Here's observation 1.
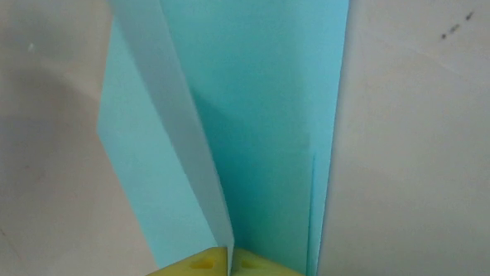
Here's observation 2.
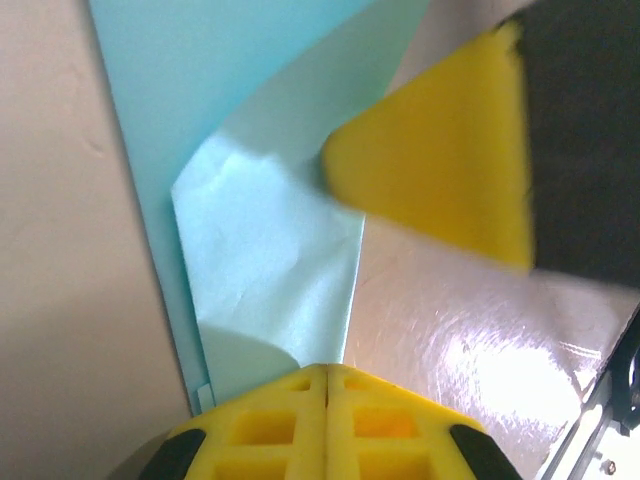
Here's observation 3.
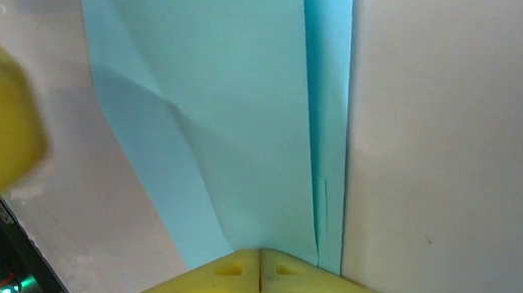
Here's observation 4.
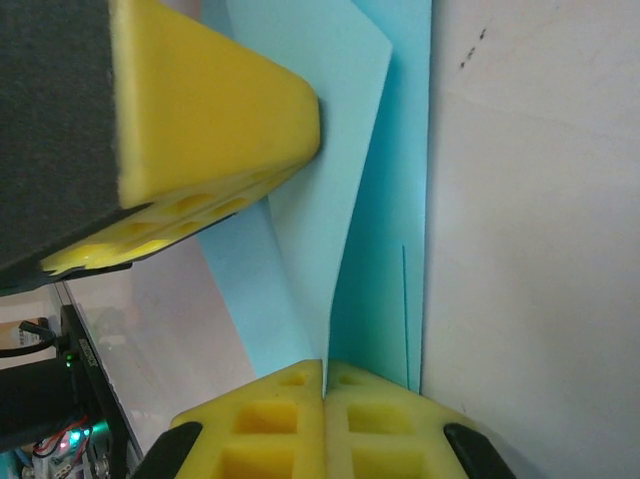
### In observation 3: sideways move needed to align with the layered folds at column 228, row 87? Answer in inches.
0.3 inches left

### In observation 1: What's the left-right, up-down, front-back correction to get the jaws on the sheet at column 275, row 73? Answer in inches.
0.5 inches right, then 2.0 inches up, then 0.8 inches forward

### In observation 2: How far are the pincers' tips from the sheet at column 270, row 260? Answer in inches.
1.3 inches

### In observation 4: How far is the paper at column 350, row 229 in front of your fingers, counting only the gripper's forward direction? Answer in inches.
0.5 inches

